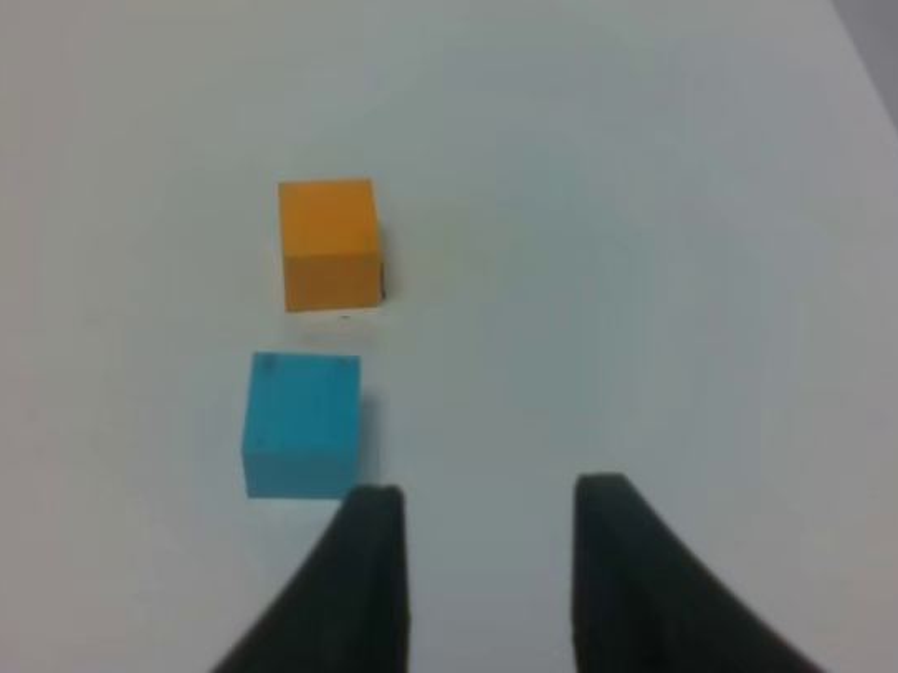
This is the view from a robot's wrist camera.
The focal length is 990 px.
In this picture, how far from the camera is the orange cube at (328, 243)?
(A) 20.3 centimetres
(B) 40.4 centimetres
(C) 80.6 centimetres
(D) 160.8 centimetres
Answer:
B
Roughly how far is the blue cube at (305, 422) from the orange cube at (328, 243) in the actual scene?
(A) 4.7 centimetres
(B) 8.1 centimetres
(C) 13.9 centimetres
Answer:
B
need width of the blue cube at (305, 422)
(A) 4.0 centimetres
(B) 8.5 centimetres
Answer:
A
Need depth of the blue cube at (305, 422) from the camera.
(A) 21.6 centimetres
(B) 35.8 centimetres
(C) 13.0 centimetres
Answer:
B
